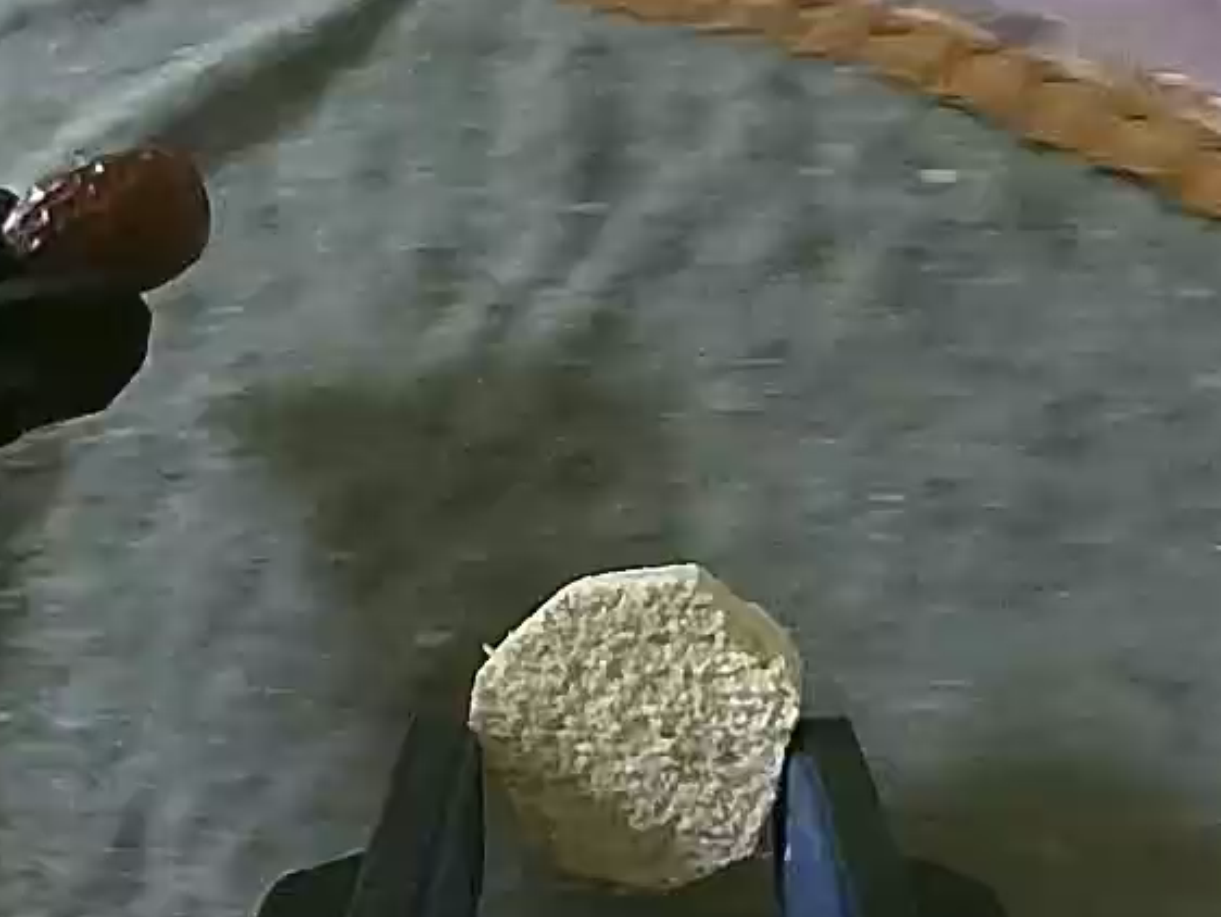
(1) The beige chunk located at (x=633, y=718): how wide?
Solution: 2.9 cm
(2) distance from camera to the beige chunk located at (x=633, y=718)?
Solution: 11.9 cm
